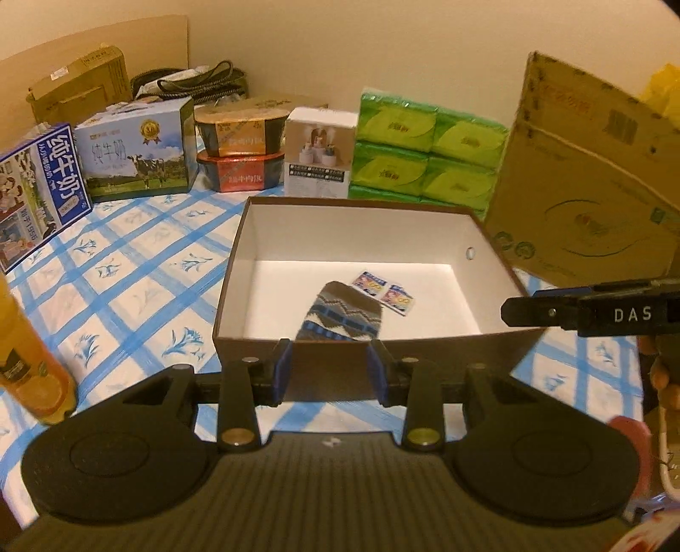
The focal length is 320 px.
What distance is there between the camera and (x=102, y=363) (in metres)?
0.32

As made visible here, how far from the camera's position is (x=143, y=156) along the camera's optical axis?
57.8cm

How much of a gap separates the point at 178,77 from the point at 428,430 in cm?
144.5

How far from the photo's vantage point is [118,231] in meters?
0.53

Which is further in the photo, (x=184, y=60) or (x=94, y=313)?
(x=184, y=60)

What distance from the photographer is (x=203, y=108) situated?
998 millimetres

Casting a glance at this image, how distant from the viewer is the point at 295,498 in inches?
1.71

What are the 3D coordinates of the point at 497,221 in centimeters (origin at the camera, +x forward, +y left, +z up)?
(53.5, -31.0, 8.9)

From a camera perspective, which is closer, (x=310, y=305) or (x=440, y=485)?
(x=440, y=485)

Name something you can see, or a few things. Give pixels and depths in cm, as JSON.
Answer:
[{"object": "blue-checked worktop", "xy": [128, 272], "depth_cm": 45.4}, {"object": "large tilted brown carton", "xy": [595, 178], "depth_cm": 37.3}]

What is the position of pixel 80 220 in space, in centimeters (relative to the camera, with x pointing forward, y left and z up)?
(55.4, 57.7, 11.3)

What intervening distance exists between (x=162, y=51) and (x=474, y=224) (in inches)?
64.50

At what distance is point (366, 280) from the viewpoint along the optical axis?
0.49m

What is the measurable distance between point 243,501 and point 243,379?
48 mm

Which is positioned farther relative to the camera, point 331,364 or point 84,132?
point 84,132

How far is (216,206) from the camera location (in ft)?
2.05

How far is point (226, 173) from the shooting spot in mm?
640

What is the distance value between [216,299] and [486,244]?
0.40 meters
